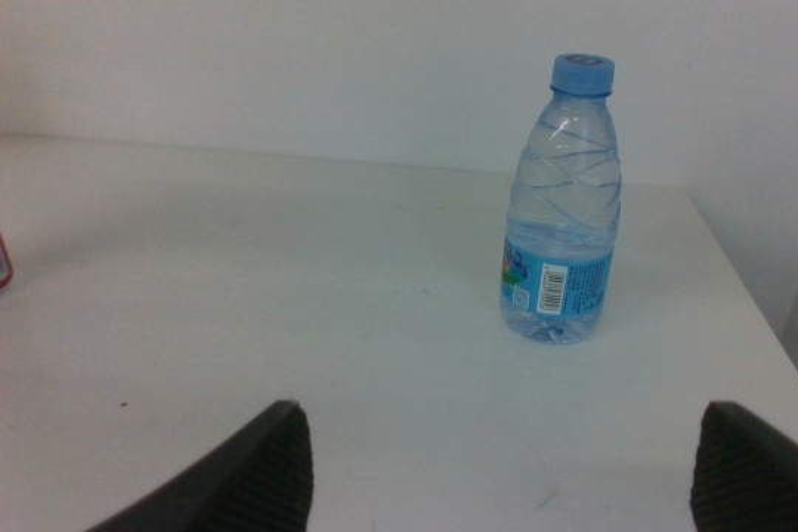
- Would you say the blue cap is wider than 0.07 m? Write 1 for yes and 0 for no.
- 0
- What is the depth value of the bottle at (563,215)?
- ~0.373 m
- What distance is the blue cap from the camera at?
- ~0.349 m
